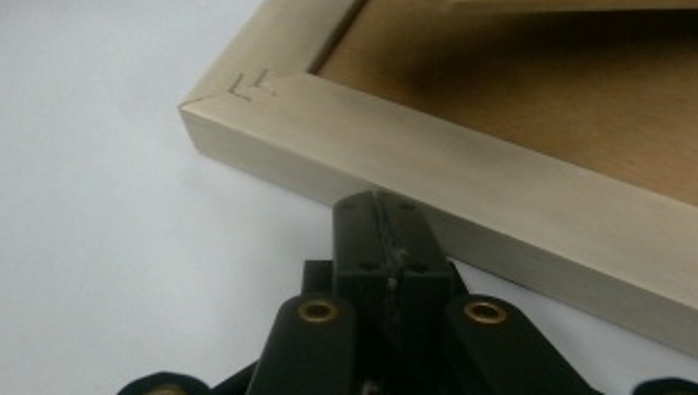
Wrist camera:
(1) What's the range from the camera to the surface at <223, 164> in metres?
Solution: The camera is 0.131 metres from the surface at <223, 164>.
(2) what is distance of the surface at <79, 256> to the camera
Use metres.
Solution: Approximately 0.116 metres.
(3) Say the depth of the surface at <203, 203>. Use metres.
Solution: It's about 0.124 metres away.
(4) Give me the direct distance from the surface at <528, 75> to the surface at <203, 203>. Use metres.
Solution: About 0.091 metres, straight-line.
